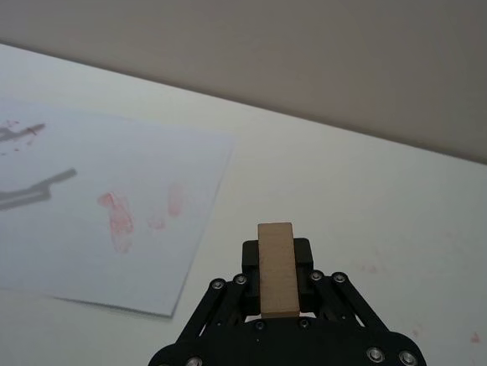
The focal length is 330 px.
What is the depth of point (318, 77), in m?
0.37
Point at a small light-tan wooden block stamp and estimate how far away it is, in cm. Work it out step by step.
Location: (278, 284)
Edge pixels: (260, 271), (295, 269)
Span in pixels = √((295 - 260)² + (271 - 269)²) = 35 px
Actual span ≈ 1.6 cm
Depth = focal length × actual span / span in pixels = 330 × 1.6 / 35 = 15.1 cm
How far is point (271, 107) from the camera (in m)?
0.42
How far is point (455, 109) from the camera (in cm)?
35.6
